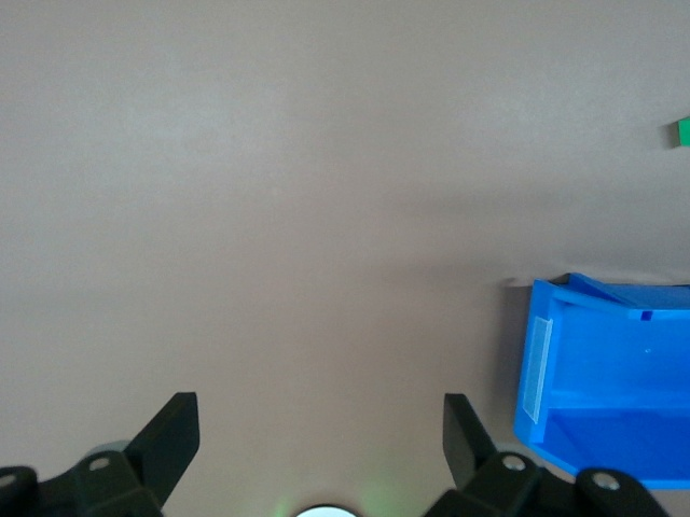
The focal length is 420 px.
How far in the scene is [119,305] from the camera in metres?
0.604

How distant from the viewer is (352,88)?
1.795ft

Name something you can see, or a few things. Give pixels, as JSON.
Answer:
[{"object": "green cube", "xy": [684, 131]}]

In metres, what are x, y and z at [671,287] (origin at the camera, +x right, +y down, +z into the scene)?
(0.466, 0.035, 0.598)

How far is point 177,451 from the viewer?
13.3 centimetres

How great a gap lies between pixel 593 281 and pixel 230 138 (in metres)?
0.536

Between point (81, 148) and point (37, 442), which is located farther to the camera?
point (37, 442)

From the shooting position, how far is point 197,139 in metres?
0.554

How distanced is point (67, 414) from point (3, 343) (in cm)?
14.1

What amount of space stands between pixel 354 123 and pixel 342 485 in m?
0.562

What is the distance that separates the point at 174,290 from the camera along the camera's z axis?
0.600 m

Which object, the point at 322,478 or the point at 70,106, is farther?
the point at 322,478

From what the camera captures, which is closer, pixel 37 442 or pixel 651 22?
pixel 651 22

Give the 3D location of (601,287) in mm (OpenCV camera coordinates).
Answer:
(337, 32, 554)

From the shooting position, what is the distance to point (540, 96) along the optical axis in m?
0.552

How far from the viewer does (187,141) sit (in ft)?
1.820

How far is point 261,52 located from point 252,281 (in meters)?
0.306

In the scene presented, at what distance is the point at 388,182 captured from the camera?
57.5cm
